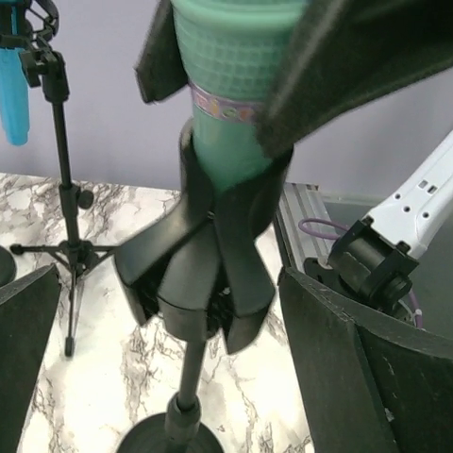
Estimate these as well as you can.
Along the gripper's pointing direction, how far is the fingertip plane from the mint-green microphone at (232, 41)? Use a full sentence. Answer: The gripper's remaining advance to be level with the mint-green microphone at (232, 41) is 1.6 centimeters.
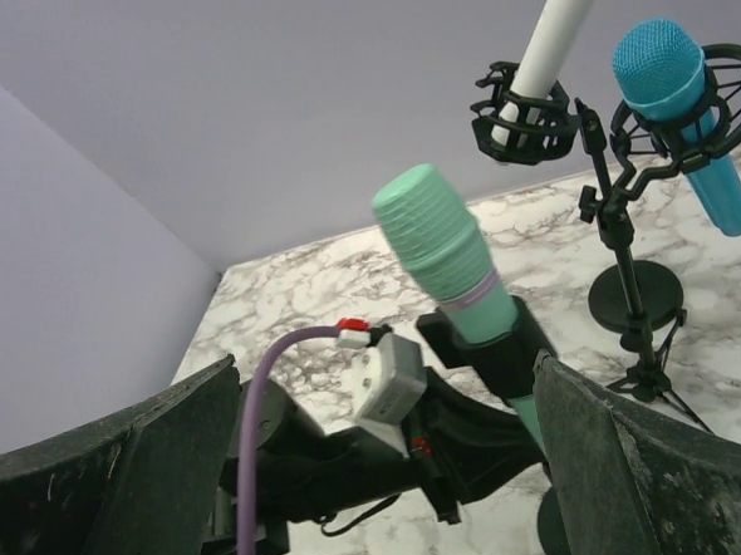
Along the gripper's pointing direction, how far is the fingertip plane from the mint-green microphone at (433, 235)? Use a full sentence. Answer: The gripper's remaining advance to be level with the mint-green microphone at (433, 235) is 9.4 centimeters.
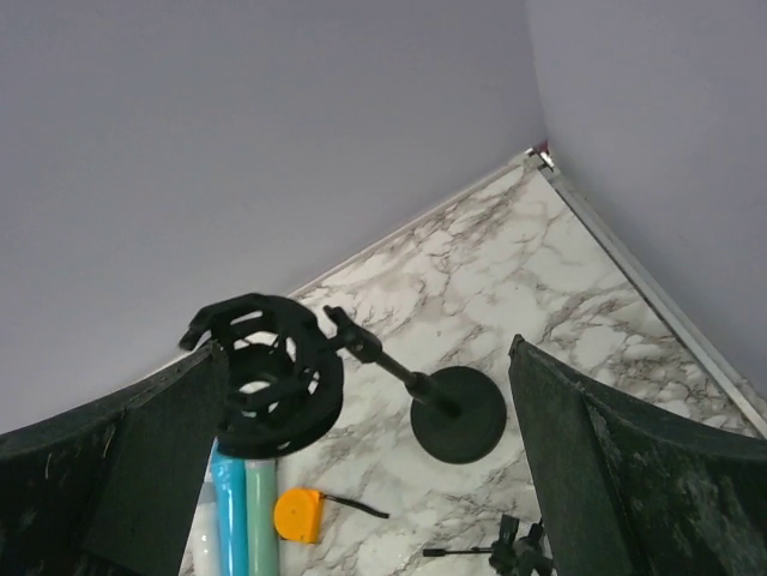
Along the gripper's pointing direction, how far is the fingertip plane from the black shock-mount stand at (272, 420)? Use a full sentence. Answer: The gripper's remaining advance to be level with the black shock-mount stand at (272, 420) is 3.2 centimeters.
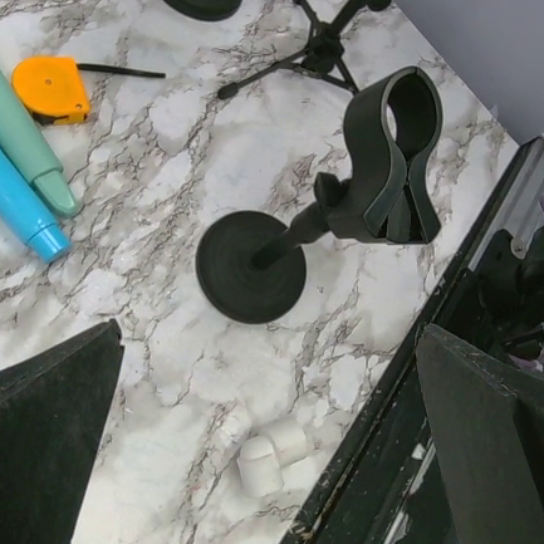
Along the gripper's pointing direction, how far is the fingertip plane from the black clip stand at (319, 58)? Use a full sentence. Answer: The gripper's remaining advance to be level with the black clip stand at (319, 58) is 42.4 centimeters.
